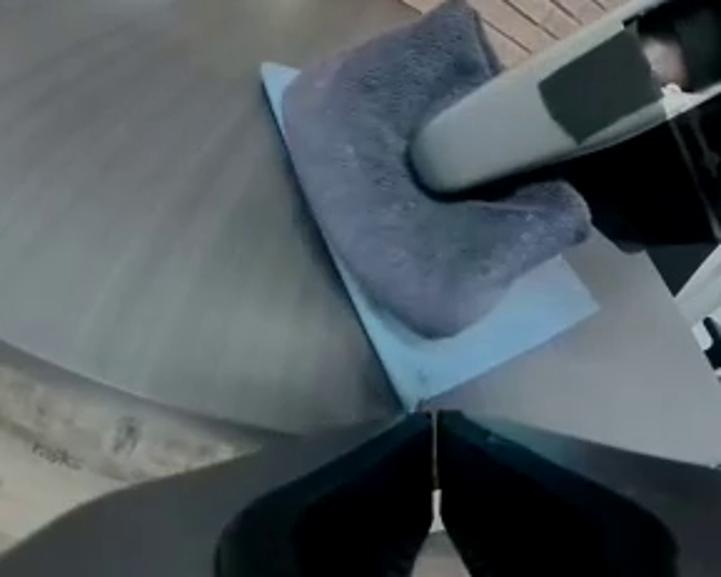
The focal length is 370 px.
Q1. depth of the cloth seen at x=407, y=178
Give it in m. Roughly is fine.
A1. 0.11 metres from the camera.

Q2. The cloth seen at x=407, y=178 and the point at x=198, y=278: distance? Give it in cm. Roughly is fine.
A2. Looks like 8 centimetres.

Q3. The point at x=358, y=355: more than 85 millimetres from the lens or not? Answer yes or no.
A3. Yes.

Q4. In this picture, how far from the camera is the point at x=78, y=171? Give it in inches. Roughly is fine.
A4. About 5 inches.

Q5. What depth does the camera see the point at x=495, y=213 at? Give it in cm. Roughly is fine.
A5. 10 centimetres, roughly.

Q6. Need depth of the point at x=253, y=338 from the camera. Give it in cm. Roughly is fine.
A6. Maybe 12 centimetres.

